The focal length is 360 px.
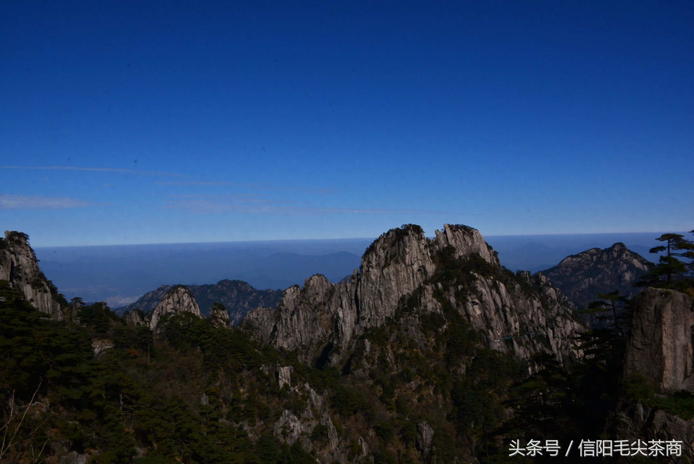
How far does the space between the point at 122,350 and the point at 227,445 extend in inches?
879

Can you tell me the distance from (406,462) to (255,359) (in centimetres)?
2674

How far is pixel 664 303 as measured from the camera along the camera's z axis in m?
22.4

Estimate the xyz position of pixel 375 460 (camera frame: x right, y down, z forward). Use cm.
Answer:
(411, 3288, 5141)

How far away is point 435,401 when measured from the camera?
235 feet

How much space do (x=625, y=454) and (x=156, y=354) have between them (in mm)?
51880

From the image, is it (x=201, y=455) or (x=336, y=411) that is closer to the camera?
(x=201, y=455)

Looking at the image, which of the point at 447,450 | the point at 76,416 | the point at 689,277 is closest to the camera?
the point at 76,416

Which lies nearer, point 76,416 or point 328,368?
point 76,416

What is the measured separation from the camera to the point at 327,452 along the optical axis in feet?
159

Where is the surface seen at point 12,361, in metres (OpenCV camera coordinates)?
(-21.98, 8.49, 23.41)

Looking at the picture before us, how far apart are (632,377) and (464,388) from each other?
54986 millimetres

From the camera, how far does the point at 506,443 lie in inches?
1146

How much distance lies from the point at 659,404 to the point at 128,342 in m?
55.7

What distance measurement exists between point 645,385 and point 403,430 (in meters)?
44.5

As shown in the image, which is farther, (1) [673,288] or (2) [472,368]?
(2) [472,368]

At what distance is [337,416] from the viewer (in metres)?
55.7

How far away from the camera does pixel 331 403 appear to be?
2261 inches

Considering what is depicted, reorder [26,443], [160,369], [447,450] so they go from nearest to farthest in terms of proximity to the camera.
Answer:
[26,443], [160,369], [447,450]

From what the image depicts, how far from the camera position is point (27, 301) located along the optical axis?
3781cm

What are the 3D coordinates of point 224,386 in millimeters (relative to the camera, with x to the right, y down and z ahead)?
(-15976, 20168, 46438)

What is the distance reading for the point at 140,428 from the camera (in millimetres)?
30531

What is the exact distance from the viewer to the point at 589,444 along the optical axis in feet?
74.2
